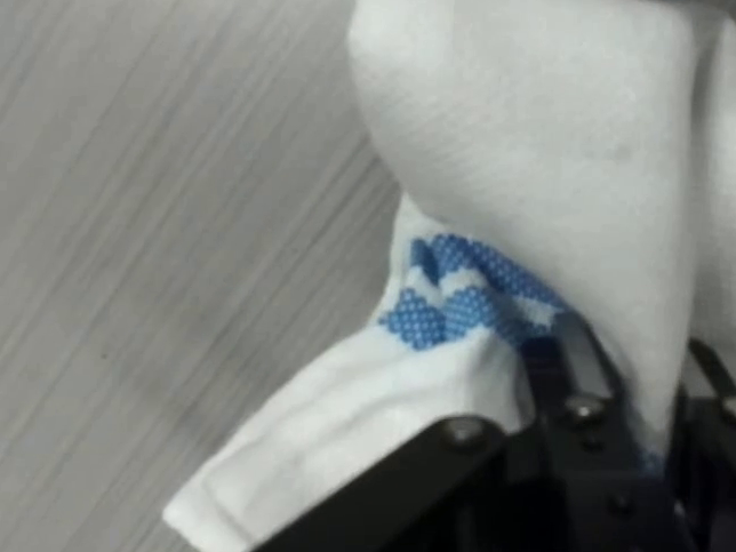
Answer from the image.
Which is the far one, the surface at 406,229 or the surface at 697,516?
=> The more distant is the surface at 406,229.
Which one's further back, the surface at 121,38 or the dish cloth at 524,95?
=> The surface at 121,38 is more distant.
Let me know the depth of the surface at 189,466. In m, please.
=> Its depth is about 0.209 m.
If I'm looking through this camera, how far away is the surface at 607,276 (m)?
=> Roughly 0.144 m from the viewpoint.
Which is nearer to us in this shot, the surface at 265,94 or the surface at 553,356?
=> The surface at 553,356 is nearer.
